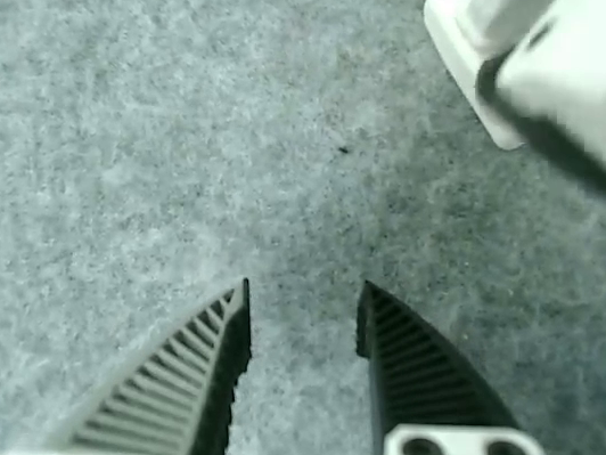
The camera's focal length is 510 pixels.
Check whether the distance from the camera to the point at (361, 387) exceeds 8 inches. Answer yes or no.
no
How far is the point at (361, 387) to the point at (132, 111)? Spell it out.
four inches
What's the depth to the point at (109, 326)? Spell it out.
six inches
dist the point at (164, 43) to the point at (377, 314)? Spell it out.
four inches
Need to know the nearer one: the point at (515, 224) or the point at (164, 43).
the point at (515, 224)
